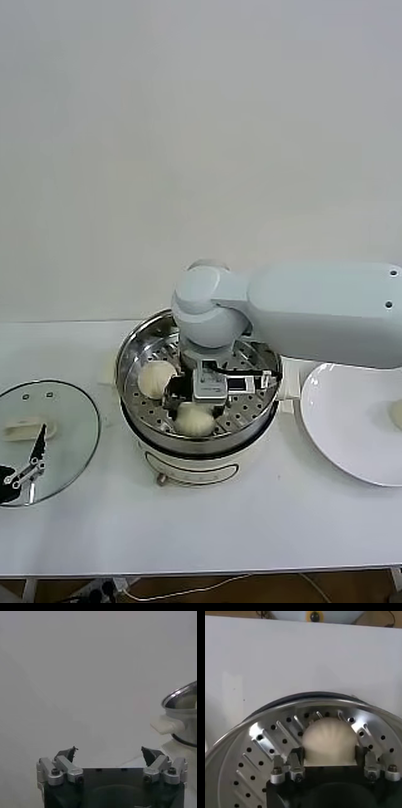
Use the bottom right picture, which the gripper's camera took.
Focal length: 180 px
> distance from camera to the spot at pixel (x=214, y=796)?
23.7cm
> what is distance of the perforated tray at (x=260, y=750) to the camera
24.8cm
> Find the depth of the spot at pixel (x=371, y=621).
100.4cm
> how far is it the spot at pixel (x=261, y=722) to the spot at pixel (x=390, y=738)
18.1cm
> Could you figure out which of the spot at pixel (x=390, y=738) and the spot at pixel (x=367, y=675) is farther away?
the spot at pixel (x=367, y=675)
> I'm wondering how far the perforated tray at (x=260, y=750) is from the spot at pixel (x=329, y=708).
11.1cm
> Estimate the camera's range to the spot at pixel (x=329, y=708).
23.9cm
